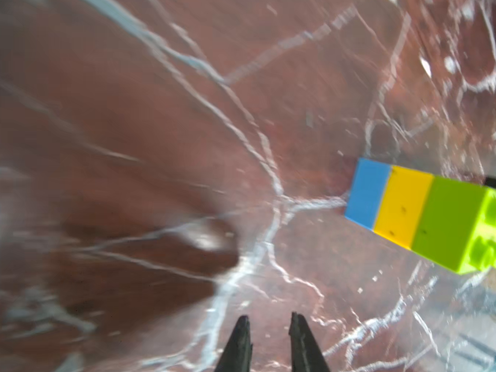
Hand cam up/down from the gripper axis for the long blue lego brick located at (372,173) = up
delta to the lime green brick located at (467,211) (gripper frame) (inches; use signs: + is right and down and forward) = (+2.9, -1.5, +0.6)
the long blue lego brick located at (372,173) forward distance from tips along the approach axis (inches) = 2.1
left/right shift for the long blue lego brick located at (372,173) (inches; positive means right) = +2.1
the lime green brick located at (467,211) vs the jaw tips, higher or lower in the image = higher
